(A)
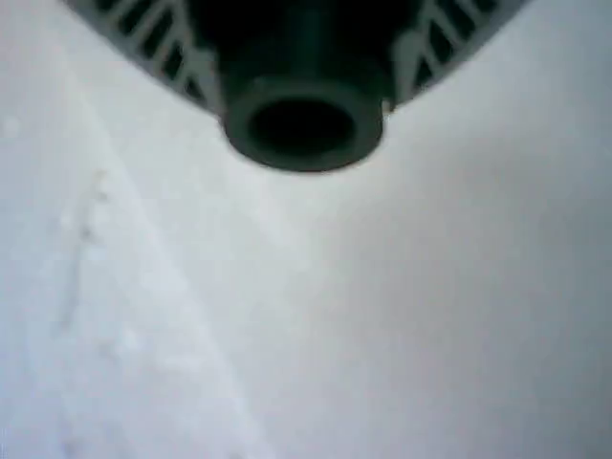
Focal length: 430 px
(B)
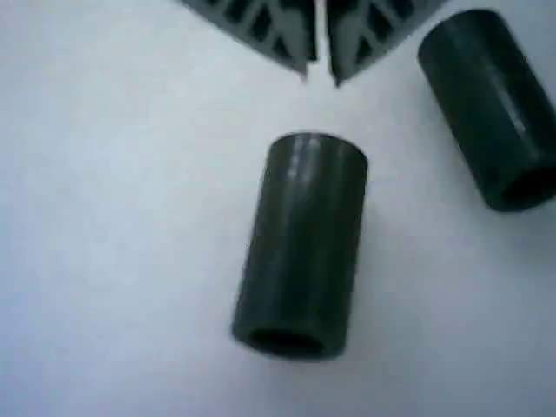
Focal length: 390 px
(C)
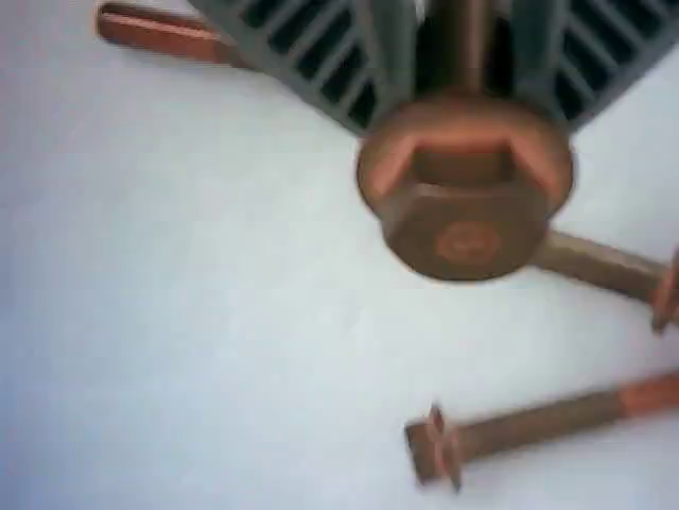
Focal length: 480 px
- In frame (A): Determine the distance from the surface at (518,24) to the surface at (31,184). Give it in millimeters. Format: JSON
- {"estimate_mm": 178}
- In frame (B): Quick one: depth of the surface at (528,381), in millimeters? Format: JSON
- {"estimate_mm": 232}
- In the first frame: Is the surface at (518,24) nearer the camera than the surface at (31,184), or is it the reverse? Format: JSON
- {"estimate": "surface at (518,24)"}
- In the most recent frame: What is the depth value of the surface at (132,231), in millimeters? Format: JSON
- {"estimate_mm": 247}
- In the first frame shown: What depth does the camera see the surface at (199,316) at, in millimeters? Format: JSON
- {"estimate_mm": 196}
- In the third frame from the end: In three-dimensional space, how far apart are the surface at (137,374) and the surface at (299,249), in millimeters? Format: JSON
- {"estimate_mm": 110}
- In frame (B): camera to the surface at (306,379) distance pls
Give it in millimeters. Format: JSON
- {"estimate_mm": 234}
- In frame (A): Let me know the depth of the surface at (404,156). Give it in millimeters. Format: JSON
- {"estimate_mm": 159}
